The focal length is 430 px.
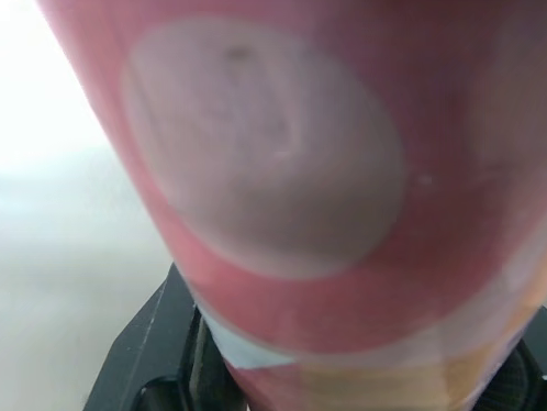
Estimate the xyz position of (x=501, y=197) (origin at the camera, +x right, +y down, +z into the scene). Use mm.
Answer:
(21, -1, 39)

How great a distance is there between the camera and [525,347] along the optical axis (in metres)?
0.059

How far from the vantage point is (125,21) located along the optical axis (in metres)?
0.038

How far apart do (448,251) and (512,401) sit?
0.035 meters

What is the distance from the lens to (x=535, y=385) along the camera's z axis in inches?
2.23

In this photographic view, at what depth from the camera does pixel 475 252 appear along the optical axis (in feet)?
0.138

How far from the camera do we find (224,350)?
6.2cm

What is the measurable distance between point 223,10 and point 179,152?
0.014 m

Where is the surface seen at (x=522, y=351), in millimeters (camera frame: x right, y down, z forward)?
(36, 21, 60)

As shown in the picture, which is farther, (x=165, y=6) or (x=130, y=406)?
(x=130, y=406)

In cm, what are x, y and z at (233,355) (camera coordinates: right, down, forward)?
(-0.6, 2.1, 6.1)

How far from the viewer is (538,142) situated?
0.121ft

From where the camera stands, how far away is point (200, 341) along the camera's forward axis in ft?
0.204

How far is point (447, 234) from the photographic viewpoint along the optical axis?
0.040m

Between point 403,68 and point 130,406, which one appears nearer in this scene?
point 403,68

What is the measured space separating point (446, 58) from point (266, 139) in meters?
0.016

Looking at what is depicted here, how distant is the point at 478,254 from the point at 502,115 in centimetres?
1.5

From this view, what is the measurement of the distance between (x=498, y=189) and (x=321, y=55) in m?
0.020

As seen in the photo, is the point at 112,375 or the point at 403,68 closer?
the point at 403,68

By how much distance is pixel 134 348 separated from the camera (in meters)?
0.062
